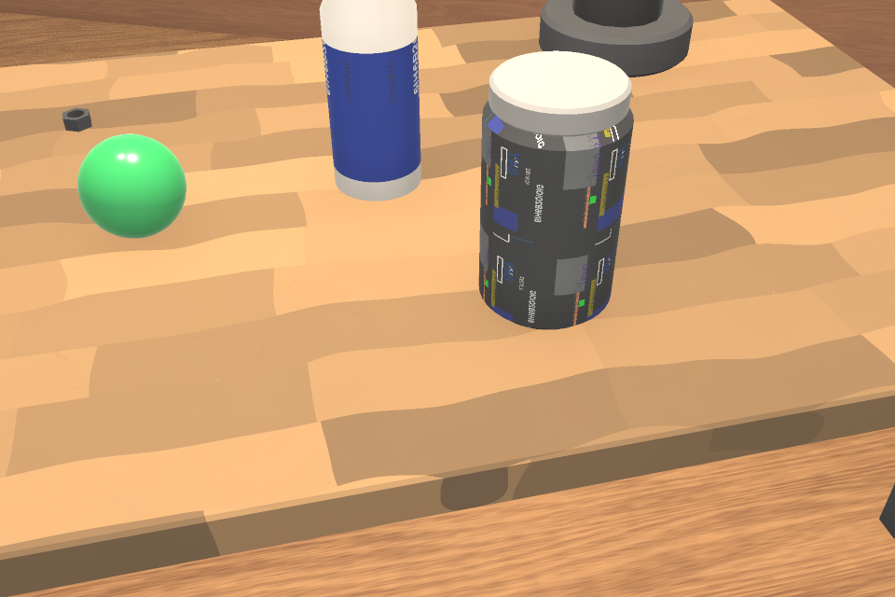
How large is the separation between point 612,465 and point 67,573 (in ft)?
0.866

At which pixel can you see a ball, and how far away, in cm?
(131, 186), 55.6 cm

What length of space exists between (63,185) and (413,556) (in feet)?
3.300

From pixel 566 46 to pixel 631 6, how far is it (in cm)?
6.2

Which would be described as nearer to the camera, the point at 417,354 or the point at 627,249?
the point at 417,354

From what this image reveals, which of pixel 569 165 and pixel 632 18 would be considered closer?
pixel 569 165

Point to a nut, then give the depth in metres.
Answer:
(76, 119), 0.709 metres

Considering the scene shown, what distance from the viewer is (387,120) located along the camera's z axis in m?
0.598

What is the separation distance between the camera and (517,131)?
0.454m

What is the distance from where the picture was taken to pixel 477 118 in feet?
2.396

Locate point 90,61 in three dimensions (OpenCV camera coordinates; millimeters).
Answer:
(-317, -211, 820)

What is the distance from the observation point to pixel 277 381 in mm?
492

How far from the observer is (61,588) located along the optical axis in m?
1.454

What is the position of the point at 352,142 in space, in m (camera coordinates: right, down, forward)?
(-0.062, -0.103, 0.609)

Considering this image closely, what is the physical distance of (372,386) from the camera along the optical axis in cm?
48.8

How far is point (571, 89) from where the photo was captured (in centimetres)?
45.5

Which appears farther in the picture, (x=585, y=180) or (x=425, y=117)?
(x=425, y=117)

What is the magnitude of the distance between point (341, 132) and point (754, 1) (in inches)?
20.84

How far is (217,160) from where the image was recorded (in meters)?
0.678
